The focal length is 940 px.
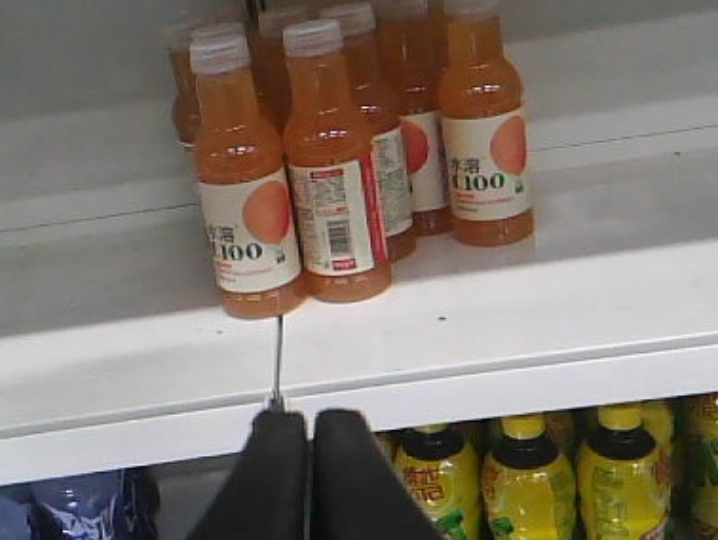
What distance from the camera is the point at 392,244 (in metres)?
0.72

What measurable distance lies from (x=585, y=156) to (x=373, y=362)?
38.2cm

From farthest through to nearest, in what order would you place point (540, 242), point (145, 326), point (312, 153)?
point (540, 242)
point (145, 326)
point (312, 153)

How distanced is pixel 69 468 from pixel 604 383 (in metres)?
0.33

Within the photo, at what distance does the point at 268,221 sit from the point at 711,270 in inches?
11.86

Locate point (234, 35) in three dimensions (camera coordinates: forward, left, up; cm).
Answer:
(62.0, 8.3, 15.7)

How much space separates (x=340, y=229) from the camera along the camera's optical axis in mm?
655

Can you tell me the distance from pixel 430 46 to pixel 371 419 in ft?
0.99

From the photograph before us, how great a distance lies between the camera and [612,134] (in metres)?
0.87

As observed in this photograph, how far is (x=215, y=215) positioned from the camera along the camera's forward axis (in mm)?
645

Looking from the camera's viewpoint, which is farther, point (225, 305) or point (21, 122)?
point (21, 122)

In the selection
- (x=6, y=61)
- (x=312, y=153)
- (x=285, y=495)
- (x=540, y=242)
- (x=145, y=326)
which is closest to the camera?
(x=285, y=495)

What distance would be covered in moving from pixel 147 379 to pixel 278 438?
1.722ft

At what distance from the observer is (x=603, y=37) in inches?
33.28

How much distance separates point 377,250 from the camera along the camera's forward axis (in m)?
0.68

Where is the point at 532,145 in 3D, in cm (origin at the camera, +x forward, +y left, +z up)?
(88.0, -16.1, 11.6)

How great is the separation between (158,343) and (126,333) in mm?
37

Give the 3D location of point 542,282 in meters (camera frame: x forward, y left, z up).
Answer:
(0.666, -0.128, -0.009)

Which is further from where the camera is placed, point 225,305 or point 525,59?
point 525,59

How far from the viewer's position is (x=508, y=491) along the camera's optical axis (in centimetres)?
68.9

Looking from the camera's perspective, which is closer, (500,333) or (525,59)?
(500,333)

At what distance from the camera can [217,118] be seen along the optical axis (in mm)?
628

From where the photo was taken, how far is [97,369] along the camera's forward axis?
2.082 feet
